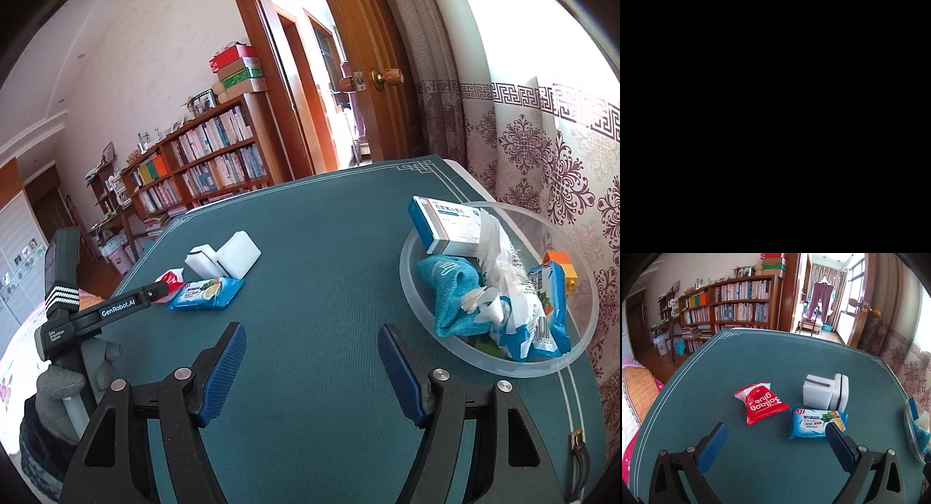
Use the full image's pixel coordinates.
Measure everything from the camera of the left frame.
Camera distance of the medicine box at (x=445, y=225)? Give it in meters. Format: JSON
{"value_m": 0.204}
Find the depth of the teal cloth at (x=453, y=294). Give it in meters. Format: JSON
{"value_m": 0.131}
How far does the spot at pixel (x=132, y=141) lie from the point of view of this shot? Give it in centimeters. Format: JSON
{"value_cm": 157.6}
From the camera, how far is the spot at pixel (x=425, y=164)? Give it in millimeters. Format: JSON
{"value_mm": 450}
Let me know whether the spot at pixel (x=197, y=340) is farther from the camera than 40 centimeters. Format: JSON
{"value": false}
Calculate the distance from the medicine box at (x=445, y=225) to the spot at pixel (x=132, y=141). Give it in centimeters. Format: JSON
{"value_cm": 253.4}
